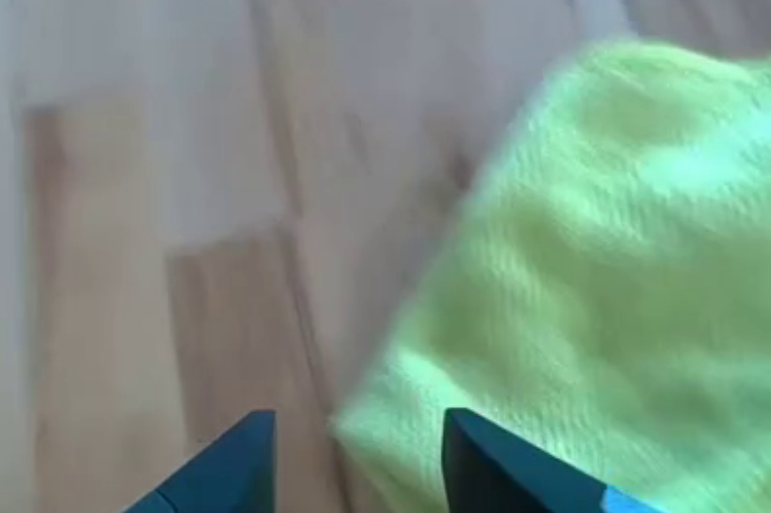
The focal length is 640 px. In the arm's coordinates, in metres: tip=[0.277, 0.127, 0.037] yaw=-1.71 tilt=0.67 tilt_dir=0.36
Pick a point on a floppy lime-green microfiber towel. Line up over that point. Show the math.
Floppy lime-green microfiber towel: at (660, 313)
Where the gripper would land: (408, 444)
Offset right in the image ≈ 0.057 m
Offset up in the image ≈ 0.028 m
Image right, in the arm's axes = (cos(yaw), sin(yaw)) = (cos(-1.71), sin(-1.71)) = (-0.139, -0.990)
Image up, in the arm's axes = (-sin(yaw), cos(yaw)) = (0.990, -0.139)
Move = offset right × image right + offset up × image up = 0.057 × (-0.139, -0.990) + 0.028 × (0.990, -0.139) = (0.020, -0.060) m
New position = tip + move = (0.277, 0.127) + (0.020, -0.060) = (0.297, 0.067) m
Length of the move = √(0.020² + (-0.060)²) = 0.063 m
Lined up already (within 0.02 m)? 0.063 ≥ 0.02, so no
